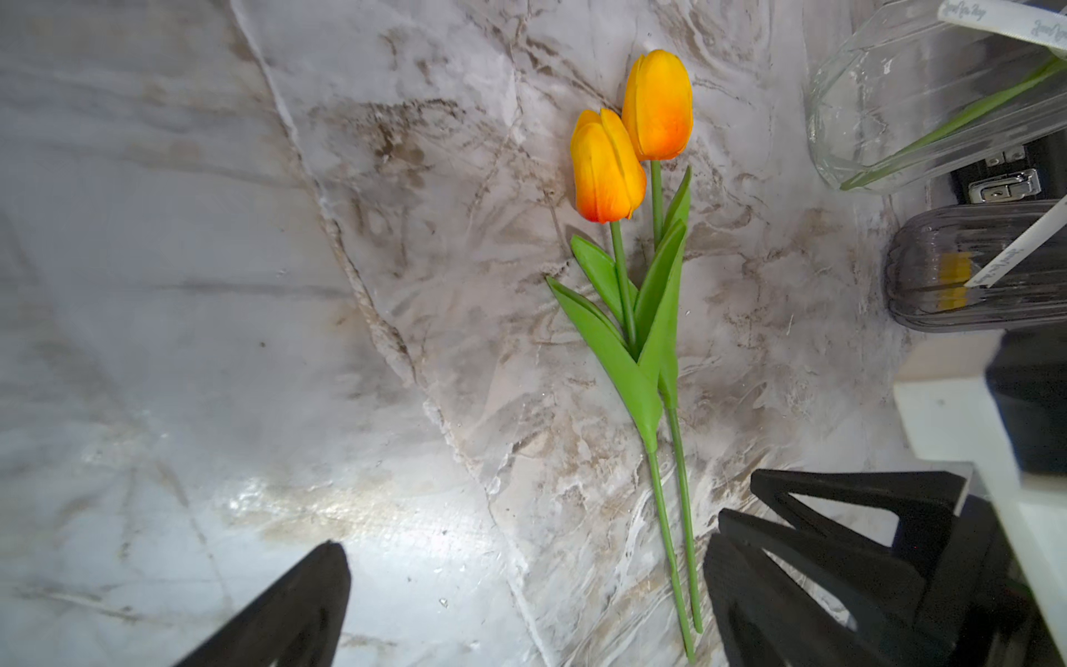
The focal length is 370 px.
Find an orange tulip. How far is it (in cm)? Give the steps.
Position in the image: (609, 174)
Endpoints: (575, 169), (638, 162)
Size in pixels = √((638 − 575)² + (169 − 162)²) = 63 px
True size ≈ 2.9 cm
Distance = focal length × true size ÷ size in pixels = 370 × 2.9 ÷ 63 = 17.0 cm
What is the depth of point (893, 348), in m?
0.35
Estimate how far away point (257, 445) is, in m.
0.14
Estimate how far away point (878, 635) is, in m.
0.13
